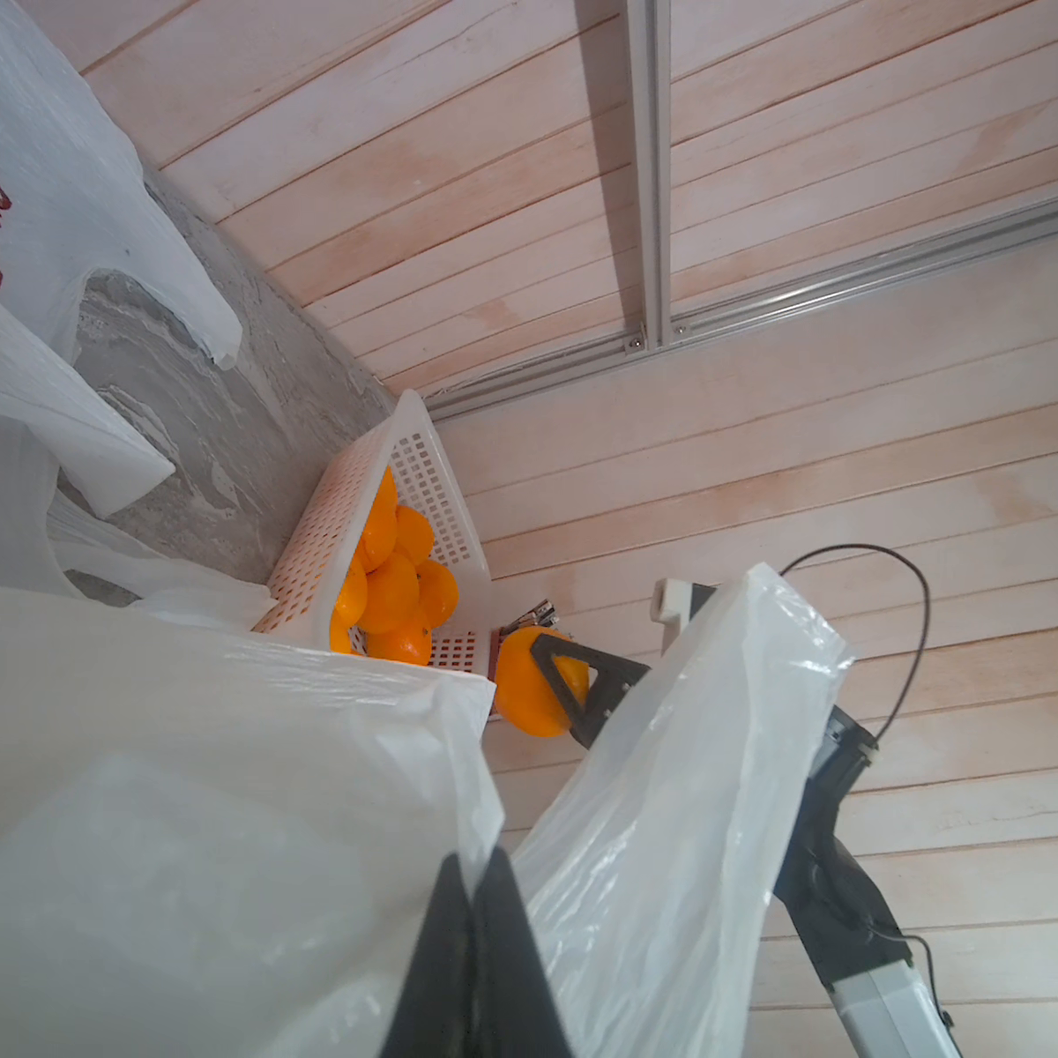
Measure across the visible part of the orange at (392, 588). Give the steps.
Physical span ~ 6.9 cm
Opposite edges: (384, 631), (400, 554)
Apparent span = sqrt((400 - 384)**2 + (631 - 554)**2) = 79 px
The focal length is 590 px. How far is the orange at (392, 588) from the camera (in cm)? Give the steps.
Depth = focal length * physical span / apparent span = 590 * 6.9 / 79 = 51.5 cm
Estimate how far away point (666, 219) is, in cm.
60.1
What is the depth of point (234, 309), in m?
0.509
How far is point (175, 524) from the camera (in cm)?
39.3
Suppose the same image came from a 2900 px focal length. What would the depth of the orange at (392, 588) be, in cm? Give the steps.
Depth = focal length * physical span / apparent span = 2900 * 6.9 / 79 = 253.3 cm
